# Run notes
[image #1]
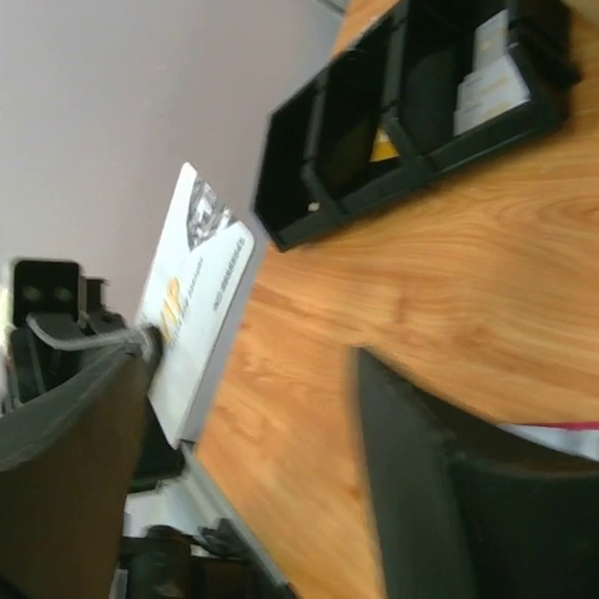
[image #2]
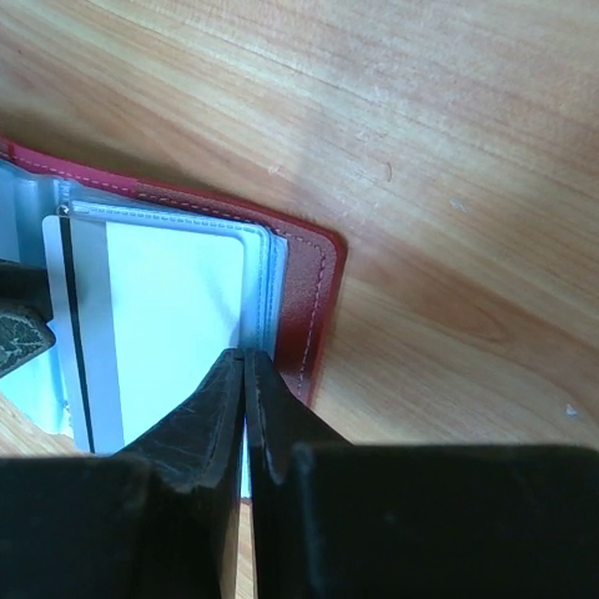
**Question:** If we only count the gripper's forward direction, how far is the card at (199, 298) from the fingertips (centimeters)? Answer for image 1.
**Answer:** 3.1 centimetres

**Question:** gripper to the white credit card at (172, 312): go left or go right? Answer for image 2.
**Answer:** left

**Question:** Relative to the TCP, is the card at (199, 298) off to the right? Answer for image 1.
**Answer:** no

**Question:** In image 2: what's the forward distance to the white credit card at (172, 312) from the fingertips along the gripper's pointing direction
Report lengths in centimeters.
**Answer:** 0.9 centimetres

